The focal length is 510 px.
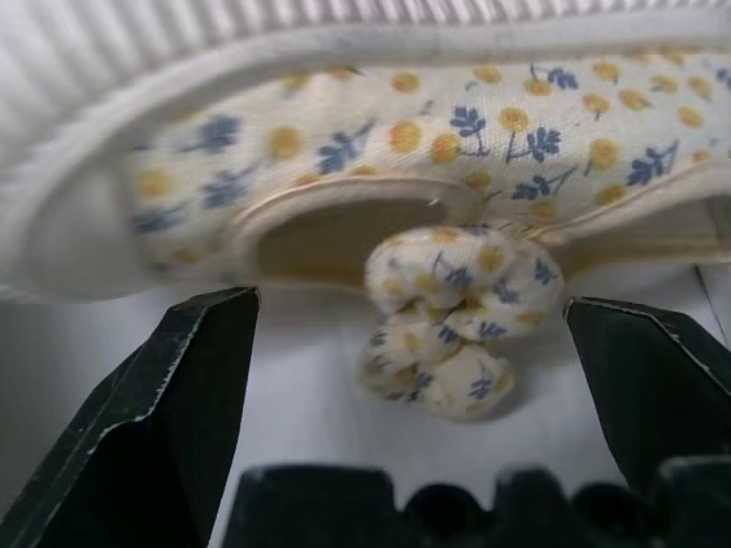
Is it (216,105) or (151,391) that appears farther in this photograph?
(216,105)

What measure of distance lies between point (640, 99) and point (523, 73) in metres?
0.026

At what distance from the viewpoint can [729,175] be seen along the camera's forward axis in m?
0.107

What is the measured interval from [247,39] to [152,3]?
0.015 metres

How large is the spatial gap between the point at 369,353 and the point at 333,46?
0.222 feet

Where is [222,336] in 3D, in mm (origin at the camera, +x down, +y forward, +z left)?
(10, 82, 23)

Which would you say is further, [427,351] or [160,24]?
[427,351]

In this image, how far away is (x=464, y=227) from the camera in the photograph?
3.98 inches

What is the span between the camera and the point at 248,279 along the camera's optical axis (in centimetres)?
10.9

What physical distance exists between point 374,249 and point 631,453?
0.193 ft

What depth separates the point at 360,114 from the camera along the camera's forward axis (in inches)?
3.59

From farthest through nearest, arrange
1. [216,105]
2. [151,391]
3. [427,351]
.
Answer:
[427,351] → [216,105] → [151,391]

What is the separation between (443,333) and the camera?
11.5 centimetres

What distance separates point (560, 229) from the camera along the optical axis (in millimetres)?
108

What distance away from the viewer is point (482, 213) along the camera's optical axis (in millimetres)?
110

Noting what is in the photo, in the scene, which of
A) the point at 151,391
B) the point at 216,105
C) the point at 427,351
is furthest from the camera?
the point at 427,351

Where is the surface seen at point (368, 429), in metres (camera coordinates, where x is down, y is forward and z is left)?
(0.045, 0.147, -0.001)

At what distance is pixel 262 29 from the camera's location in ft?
0.278

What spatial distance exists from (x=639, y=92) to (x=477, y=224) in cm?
4.3

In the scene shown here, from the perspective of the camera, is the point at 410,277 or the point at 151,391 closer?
the point at 151,391

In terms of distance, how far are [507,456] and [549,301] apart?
58mm

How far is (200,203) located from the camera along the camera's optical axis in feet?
0.298

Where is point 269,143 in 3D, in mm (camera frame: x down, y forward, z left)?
(-22, 88, 16)
